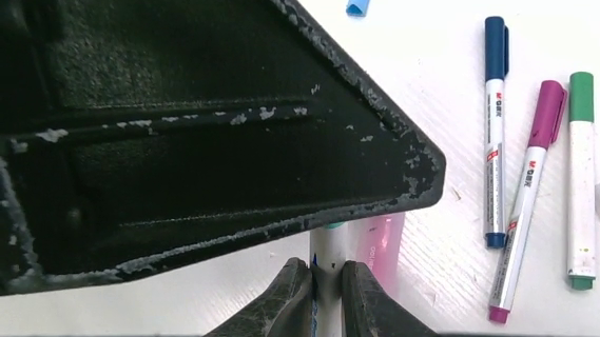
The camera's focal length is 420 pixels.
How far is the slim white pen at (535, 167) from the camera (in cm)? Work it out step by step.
Physical size ≈ 13.9 cm
Opposite edges: (498, 322), (556, 82)
Apparent size = √((556 − 498)² + (322 − 82)²) = 247 px
Distance from the camera = focal length × physical size / apparent size = 420 × 13.9 / 247 = 23.6 cm
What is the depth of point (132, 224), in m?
0.072
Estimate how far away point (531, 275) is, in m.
0.225
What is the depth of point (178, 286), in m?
0.262
